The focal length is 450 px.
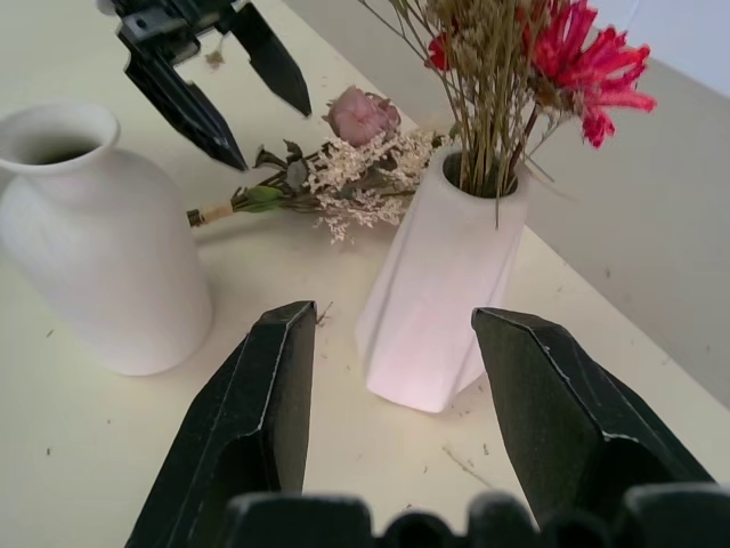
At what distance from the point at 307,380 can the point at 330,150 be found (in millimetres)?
242

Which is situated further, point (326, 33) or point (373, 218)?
point (326, 33)

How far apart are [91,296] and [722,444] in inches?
15.08

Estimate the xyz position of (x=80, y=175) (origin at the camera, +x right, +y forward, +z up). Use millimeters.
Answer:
(-109, 174, 38)

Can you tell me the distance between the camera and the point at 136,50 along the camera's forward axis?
0.721 ft

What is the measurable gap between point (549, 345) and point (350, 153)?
252mm

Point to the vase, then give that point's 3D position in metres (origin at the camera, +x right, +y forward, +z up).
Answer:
(439, 285), at (0.035, 0.196, -0.006)

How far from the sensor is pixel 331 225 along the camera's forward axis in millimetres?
358

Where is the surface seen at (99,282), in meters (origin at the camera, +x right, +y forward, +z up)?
(-0.116, 0.198, -0.004)

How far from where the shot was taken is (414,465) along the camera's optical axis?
253 millimetres

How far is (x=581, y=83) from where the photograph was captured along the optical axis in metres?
0.136

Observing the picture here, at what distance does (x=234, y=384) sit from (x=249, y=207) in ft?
0.883

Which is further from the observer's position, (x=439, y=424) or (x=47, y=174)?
(x=439, y=424)

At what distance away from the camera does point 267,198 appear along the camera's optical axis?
1.037 feet

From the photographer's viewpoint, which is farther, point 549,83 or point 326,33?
point 326,33

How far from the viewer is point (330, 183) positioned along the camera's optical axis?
0.980ft

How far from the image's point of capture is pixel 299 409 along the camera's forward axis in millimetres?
77

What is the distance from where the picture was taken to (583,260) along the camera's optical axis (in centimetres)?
38.0
